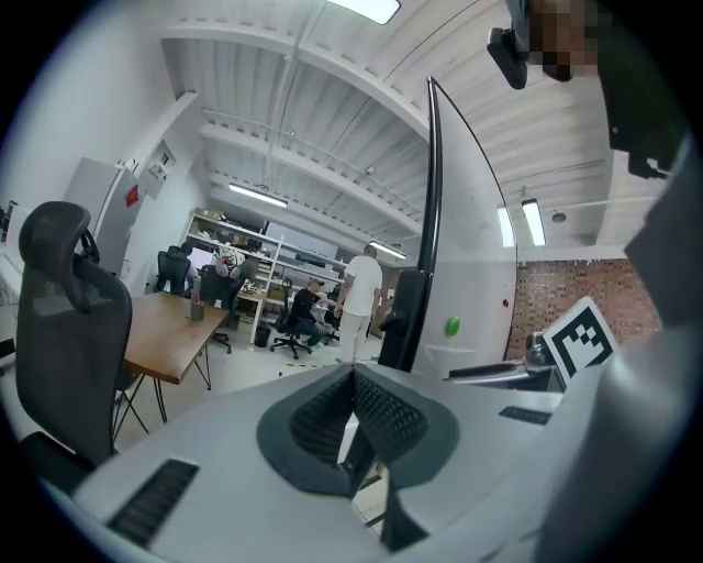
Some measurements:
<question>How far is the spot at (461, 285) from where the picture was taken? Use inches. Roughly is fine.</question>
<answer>10 in</answer>
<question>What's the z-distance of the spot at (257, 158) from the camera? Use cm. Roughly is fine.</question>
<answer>229 cm</answer>
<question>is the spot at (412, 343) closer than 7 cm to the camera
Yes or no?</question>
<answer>no</answer>
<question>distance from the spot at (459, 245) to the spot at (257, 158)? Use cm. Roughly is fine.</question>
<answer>343 cm</answer>
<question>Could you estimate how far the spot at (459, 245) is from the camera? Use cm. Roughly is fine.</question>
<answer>24 cm</answer>
